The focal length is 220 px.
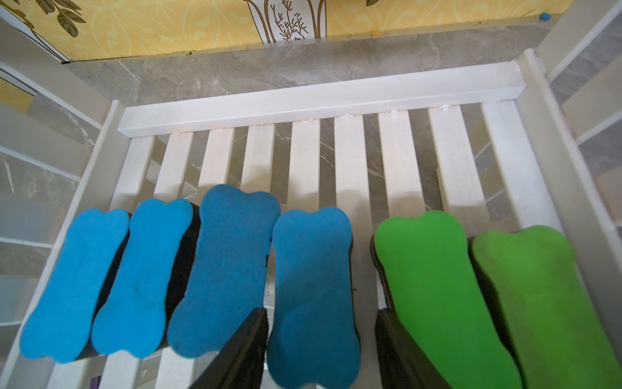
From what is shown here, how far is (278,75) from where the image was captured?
14.18 inches

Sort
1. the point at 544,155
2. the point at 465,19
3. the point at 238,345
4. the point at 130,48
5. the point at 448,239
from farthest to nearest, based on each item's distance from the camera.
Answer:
the point at 130,48
the point at 465,19
the point at 544,155
the point at 448,239
the point at 238,345

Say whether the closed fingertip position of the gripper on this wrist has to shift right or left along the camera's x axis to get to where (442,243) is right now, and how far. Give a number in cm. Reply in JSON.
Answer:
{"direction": "right", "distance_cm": 5.4}

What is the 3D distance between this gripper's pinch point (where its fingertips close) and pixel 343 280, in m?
0.019

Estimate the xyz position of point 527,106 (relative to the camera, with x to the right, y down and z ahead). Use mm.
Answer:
(124, -49, 129)

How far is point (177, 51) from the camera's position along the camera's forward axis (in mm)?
439

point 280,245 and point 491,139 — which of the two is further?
point 491,139

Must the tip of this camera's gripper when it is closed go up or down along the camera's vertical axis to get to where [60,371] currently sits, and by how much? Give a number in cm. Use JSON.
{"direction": "down", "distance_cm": 3.5}

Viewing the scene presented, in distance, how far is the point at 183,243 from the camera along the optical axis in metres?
0.113

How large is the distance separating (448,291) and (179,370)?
131mm

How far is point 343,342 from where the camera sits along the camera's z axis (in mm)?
89

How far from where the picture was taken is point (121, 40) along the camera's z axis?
42.4 centimetres

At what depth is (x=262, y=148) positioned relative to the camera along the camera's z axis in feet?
0.493

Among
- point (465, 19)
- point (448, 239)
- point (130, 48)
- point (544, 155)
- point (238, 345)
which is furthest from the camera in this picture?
point (130, 48)

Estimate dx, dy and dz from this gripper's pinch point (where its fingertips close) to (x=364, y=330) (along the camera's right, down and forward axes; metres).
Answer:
(0.022, 0.009, 0.009)

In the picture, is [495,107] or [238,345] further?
[495,107]

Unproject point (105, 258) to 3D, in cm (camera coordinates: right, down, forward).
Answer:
(-11.2, 3.1, 11.5)

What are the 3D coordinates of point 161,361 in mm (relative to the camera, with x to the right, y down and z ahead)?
(-80, 79, 111)

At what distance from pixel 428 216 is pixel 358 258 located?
0.131ft

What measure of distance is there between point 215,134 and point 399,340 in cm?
16.0

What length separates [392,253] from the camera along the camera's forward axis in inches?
3.79

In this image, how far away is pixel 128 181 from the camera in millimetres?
155

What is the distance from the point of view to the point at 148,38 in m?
0.420

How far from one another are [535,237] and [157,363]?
0.187 meters

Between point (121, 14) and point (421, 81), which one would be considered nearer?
point (421, 81)

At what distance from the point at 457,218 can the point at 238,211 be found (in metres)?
0.117

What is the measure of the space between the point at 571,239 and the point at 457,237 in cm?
6.2
